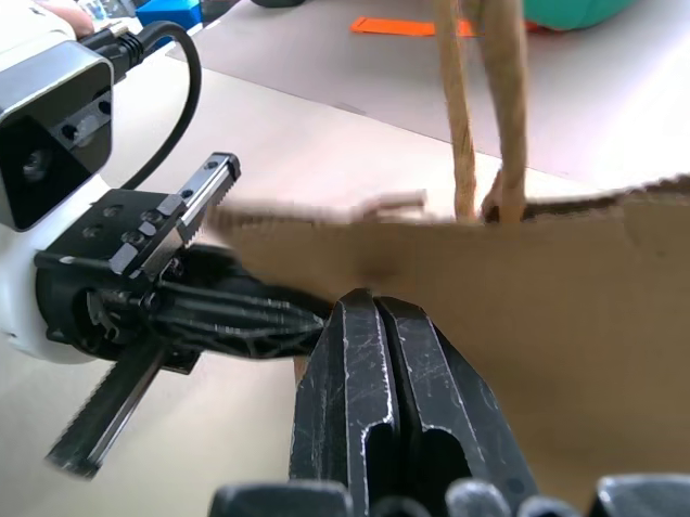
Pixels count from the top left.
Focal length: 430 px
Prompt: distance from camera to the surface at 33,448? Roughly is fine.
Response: 9 inches

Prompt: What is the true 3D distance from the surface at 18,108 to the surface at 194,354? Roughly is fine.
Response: 3 inches

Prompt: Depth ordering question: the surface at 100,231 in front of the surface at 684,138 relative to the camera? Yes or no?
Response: Yes

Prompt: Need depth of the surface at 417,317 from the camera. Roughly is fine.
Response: 3 inches

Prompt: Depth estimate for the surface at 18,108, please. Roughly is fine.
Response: 4 inches

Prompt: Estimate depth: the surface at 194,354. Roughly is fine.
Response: 6 inches

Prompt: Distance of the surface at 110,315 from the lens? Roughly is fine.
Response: 5 inches

